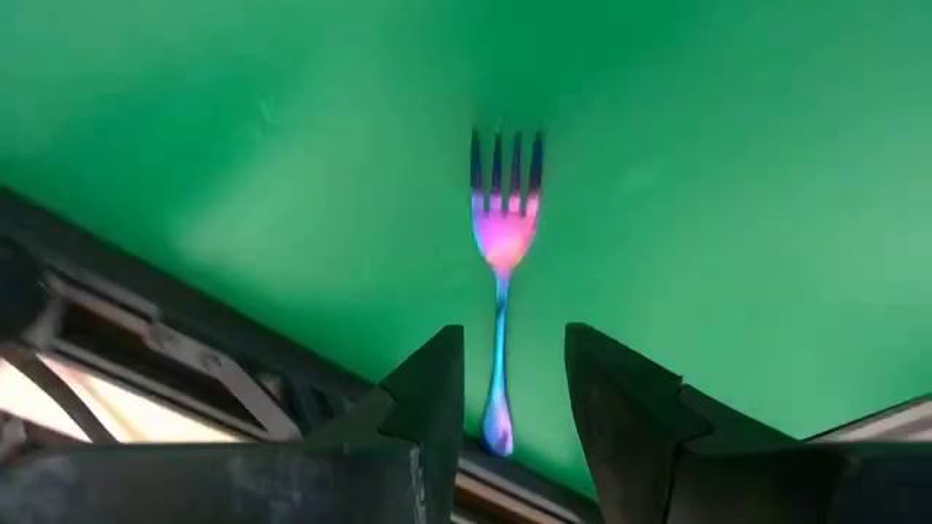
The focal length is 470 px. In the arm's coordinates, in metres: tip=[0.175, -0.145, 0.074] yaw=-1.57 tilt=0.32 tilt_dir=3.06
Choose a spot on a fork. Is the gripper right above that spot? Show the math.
Fork: pixel (503, 213)
Where the gripper would land: (503, 164)
Gap right in the picture ≈ 0.000 m
Gap up in the picture ≈ -0.020 m
Picture right, in the arm's axes = (cos(yaw), sin(yaw)) = (cos(-1.57), sin(-1.57)) = (0.001, -1.000)
Picture up, in the arm's axes = (-sin(yaw), cos(yaw)) = (1.000, 0.001)
Move = gap right × picture right + gap up × picture up = 0.000 × (0.001, -1.000) + (-0.020) × (1.000, 0.001) = (-0.020, 0.000) m
Goal = tip + move = (0.175, -0.145) + (-0.020, 0.000) = (0.155, -0.145) m
Length of the move = √((-0.020)² + 0.000²) = 0.02000 m
Lined up (within 0.02 m)? 0.02000 ≥ 0.02, so no
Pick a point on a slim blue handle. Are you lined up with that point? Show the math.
Slim blue handle: pixel (497, 421)
Where the gripper would land: (503, 164)
Gap right in the picture ≈ 0.002 m
Gap up in the picture ≈ -0.163 m
Picture right, in the arm's axes = (cos(yaw), sin(yaw)) = (cos(-1.57), sin(-1.57)) = (0.001, -1.000)
Picture up, in the arm's axes = (-sin(yaw), cos(yaw)) = (1.000, 0.001)
Move = gap right × picture right + gap up × picture up = 0.002 × (0.001, -1.000) + (-0.163) × (1.000, 0.001) = (-0.163, -0.002) m
Goal = tip + move = (0.175, -0.145) + (-0.163, -0.002) = (0.012, -0.147) m
Length of the move = √((-0.163)² + (-0.002)²) = 0.163 m
Lined up (within 0.02 m)? 0.163 ≥ 0.02, so no
